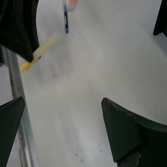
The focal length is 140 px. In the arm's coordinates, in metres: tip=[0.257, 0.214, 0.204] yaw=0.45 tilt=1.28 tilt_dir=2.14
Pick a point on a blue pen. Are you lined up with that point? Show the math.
Blue pen: pixel (65, 21)
Going straight down, the gripper lands at: (95, 120)
Offset right in the image ≈ -0.072 m
Offset up in the image ≈ 0.304 m
Image right, in the arm's axes = (cos(yaw), sin(yaw)) = (cos(0.45), sin(0.45)) = (0.900, 0.435)
Image up, in the arm's axes = (-sin(yaw), cos(yaw)) = (-0.435, 0.900)
Move = offset right × image right + offset up × image up = -0.072 × (0.900, 0.435) + 0.304 × (-0.435, 0.900) = (-0.197, 0.242) m
Target = tip + move = (0.257, 0.214) + (-0.197, 0.242) = (0.060, 0.456) m
Distance to move = √((-0.197)² + 0.242²) = 0.312 m
Lined up (within 0.02 m)? 0.312 ≥ 0.02, so no
